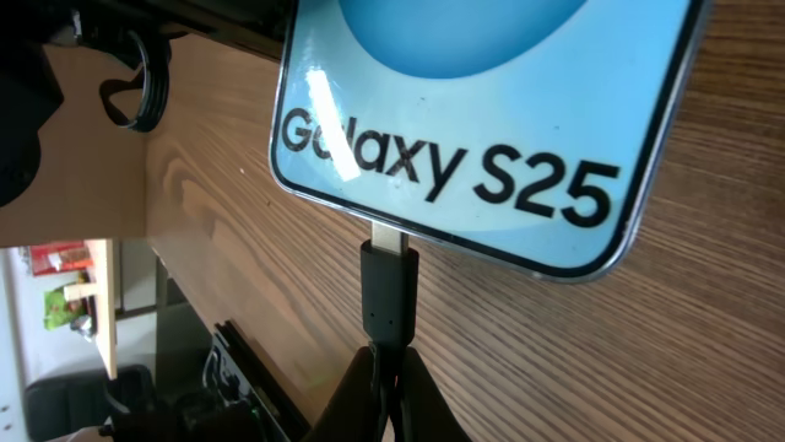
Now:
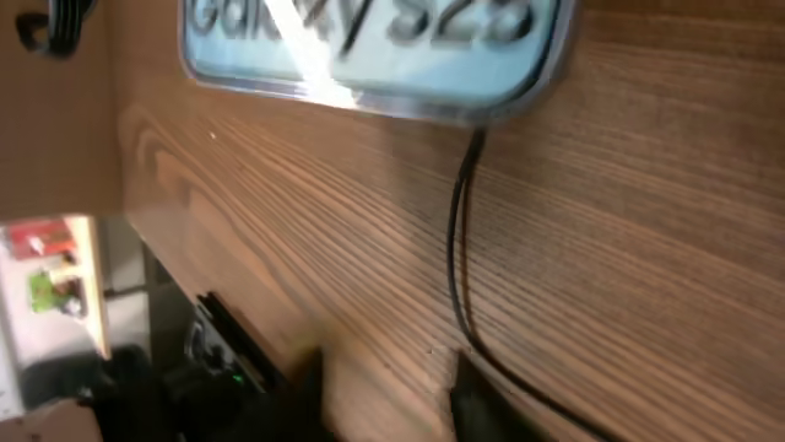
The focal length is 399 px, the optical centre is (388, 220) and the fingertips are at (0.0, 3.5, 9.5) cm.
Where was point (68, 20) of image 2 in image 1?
[155, 102]
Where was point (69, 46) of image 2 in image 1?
[153, 123]
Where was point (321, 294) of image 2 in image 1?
[343, 331]
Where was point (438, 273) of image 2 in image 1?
[462, 318]
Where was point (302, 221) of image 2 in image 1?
[327, 259]
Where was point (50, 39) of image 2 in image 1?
[138, 117]
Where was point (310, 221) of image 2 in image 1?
[335, 259]
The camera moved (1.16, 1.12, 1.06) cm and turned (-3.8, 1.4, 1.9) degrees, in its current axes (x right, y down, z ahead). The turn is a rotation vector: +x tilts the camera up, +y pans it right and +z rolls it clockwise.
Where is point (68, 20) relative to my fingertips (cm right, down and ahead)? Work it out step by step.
In image 1: (155, 102)
Lens distortion: small
With the camera's turn undone = (155, 102) rotated by (3.8, -1.4, -1.9) degrees = (132, 79)
Shift in x = 132 − 68 = 64 px
Pixels from centre = 132 − 388 = -256 px
Depth = (focal length × move right − pixels from centre × move ahead) ÷ shift = (399 × 1.16 − (-256) × 1.06) ÷ 64 = (462.84 − (-271.36)) ÷ 64 = 734.2 ÷ 64 = 11.5 cm
Right of the camera ≈ -9.4 cm
Down from the camera ≈ -5.8 cm
Offset = (right, down, depth) − fingertips = (-9.4, -5.8, 11.5) − (0.0, 3.5, 9.5) = (-9.4, -9.3, 2.0) cm
Between the fingers? no
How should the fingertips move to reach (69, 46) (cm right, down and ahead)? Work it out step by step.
In image 1: (153, 123)
Lens distortion: small
With the camera's turn undone = (153, 123) rotated by (3.8, -1.4, -1.9) degrees = (132, 101)
Shift in x = 132 − 69 = 63 px
Pixels from centre = 132 − 388 = -256 px
Depth = (focal length × move right − pixels from centre × move ahead) ÷ shift = (399 × 1.16 − (-256) × 1.06) ÷ 63 = (462.84 − (-271.36)) ÷ 63 = 734.2 ÷ 63 = 11.7 cm
Right of the camera ≈ -9.5 cm
Down from the camera ≈ -5.2 cm
Offset = (right, down, depth) − fingertips = (-9.5, -5.2, 11.7) − (0.0, 3.5, 9.5) = (-9.5, -8.7, 2.2) cm
Between the fingers? no
